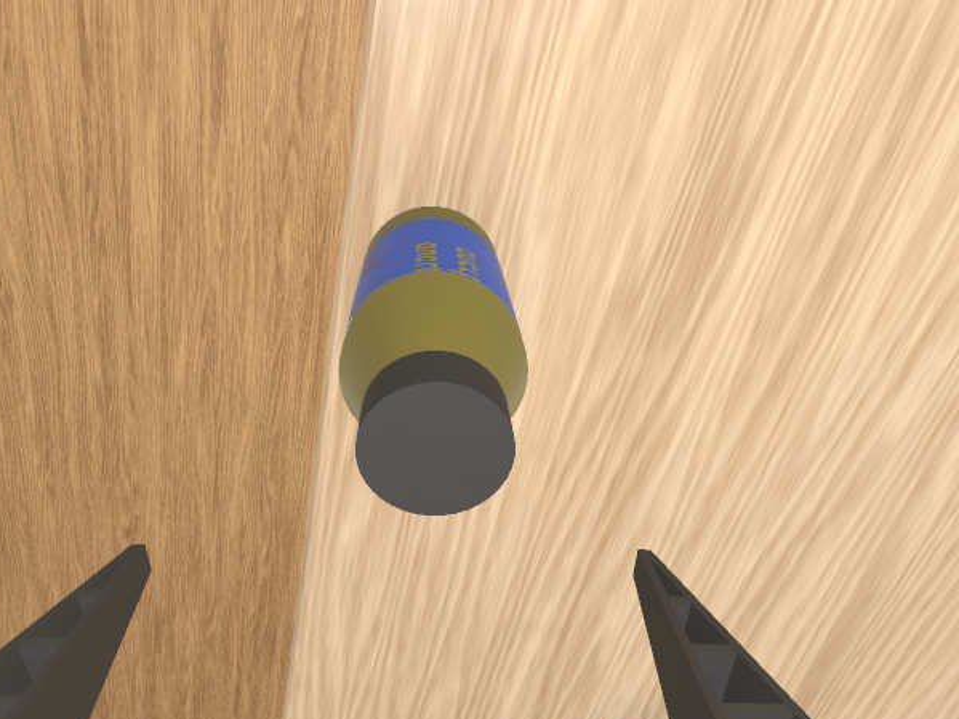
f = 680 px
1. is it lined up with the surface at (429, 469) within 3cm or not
Yep
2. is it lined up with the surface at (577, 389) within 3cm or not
Nope
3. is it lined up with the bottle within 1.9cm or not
Nope
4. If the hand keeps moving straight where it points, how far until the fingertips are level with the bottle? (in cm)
1.4cm along the approach axis.
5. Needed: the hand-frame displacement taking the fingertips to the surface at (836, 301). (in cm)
Shift 13.9cm right, 0.8cm up and 11.2cm forward.
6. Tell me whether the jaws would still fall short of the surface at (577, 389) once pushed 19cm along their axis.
Nope
